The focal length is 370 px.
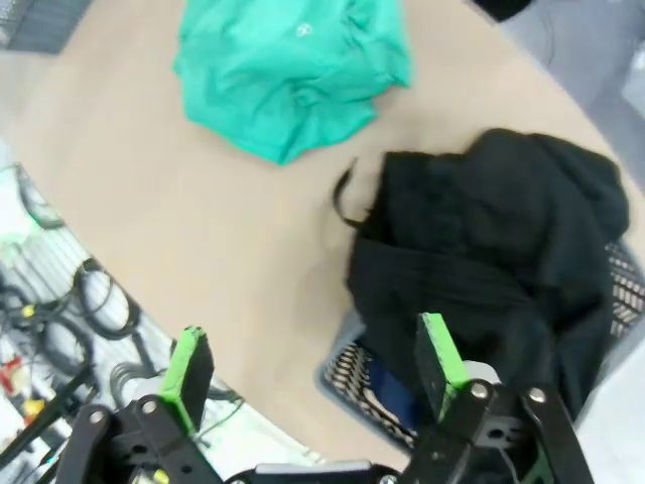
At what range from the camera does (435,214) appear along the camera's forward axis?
0.900 ft

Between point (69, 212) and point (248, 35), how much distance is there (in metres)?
0.403

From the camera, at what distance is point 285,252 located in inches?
17.46

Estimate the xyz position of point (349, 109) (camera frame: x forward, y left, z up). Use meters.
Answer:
(0.379, -0.028, 0.153)

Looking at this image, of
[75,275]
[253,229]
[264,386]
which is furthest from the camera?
[75,275]

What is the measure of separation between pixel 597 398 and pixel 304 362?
5.024 ft

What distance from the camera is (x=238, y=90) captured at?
358mm

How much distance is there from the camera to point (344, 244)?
0.430m

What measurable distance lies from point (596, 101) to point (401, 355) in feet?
4.739

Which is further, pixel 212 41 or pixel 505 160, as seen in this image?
pixel 212 41

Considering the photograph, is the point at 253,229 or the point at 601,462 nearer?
the point at 253,229

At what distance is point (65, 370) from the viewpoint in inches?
29.34

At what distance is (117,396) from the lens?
750 millimetres

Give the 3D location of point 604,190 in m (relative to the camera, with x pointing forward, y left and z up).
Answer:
(0.230, -0.222, 0.049)

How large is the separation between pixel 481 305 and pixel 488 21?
32.8 centimetres

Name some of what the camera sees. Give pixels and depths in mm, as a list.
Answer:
- black garment [484, 262]: 261 mm

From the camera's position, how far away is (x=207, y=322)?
1.595 ft

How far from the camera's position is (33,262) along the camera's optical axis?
2.284 feet
